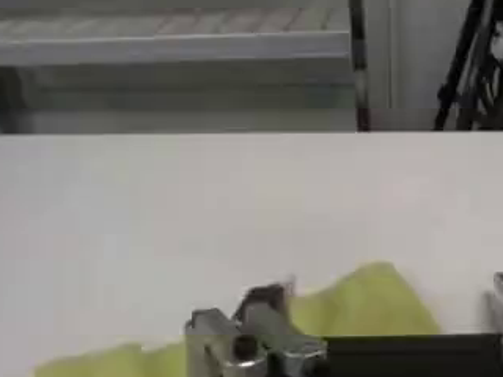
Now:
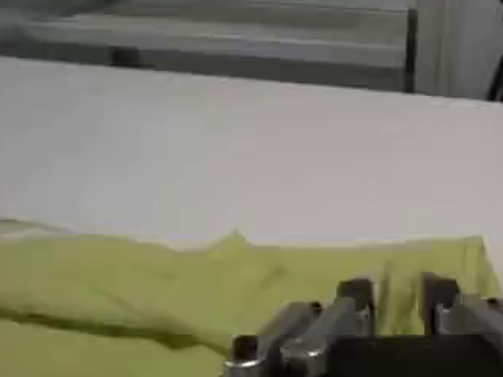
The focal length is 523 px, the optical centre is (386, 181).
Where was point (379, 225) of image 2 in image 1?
out of view
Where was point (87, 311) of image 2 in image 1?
out of view
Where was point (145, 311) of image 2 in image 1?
out of view
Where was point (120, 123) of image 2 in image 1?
out of view
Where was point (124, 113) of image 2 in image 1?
out of view
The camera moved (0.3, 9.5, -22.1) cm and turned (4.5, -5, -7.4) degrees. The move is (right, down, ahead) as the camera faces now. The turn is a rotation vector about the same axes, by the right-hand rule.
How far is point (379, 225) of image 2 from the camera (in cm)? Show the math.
In image 1: out of view, so can't triangulate
Depth ≈ 35.5 cm
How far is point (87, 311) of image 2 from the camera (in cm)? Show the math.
In image 1: out of view, so can't triangulate
Depth ≈ 26.5 cm
